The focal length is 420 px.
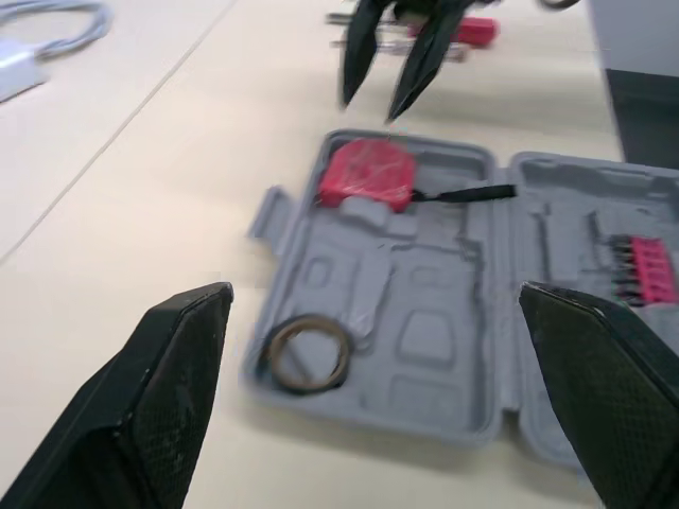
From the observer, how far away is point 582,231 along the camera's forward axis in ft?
0.837

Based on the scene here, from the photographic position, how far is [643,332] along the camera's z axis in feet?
0.223

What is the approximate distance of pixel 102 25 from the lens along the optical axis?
1.437ft

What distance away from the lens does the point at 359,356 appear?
214mm

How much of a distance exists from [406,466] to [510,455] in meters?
0.048

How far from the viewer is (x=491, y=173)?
0.895 feet

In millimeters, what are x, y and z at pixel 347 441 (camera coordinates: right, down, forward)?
(3, 86, 196)

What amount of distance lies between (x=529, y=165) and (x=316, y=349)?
0.189 m

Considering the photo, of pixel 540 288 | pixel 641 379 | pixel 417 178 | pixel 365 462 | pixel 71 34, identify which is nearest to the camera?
pixel 641 379

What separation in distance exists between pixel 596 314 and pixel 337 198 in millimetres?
207

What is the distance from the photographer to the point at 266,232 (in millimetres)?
233

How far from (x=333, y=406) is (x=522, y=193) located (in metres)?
0.174

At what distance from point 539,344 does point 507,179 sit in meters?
0.201

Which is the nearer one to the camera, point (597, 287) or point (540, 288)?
point (540, 288)

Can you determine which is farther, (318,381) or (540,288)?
(318,381)

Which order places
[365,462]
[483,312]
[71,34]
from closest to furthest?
[365,462] → [483,312] → [71,34]

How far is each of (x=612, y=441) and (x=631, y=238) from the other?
21.8 cm

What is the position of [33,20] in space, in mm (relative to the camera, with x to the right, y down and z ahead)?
(-327, -253, 441)

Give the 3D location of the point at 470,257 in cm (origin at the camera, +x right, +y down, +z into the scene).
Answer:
(7.7, 0.0, 24.9)

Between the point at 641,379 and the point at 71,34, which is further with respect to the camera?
the point at 71,34

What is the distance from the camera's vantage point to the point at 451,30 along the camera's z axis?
22.5 centimetres

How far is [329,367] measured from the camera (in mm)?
205

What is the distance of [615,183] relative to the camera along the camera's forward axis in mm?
273
